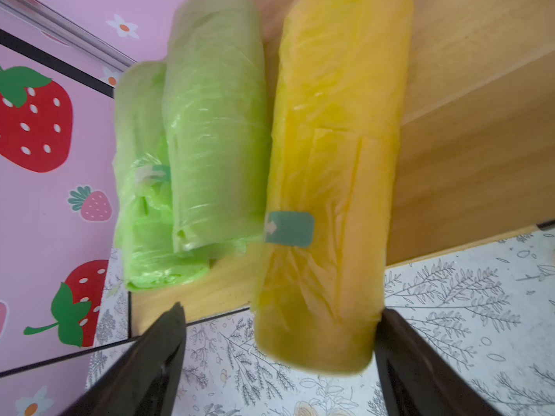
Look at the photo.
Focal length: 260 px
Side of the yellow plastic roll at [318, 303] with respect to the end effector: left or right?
Right

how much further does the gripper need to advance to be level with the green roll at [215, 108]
2.6 inches

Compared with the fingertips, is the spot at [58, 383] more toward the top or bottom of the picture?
Bottom

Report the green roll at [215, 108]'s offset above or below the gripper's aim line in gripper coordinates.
2.3 inches up

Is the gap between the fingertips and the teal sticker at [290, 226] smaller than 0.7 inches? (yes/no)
No

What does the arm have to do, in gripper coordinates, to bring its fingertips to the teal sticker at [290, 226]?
0.2 inches right; 1.2 inches up; 0.6 inches forward

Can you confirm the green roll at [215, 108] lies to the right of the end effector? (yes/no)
No

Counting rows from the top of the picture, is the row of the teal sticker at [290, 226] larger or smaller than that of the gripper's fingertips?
Smaller

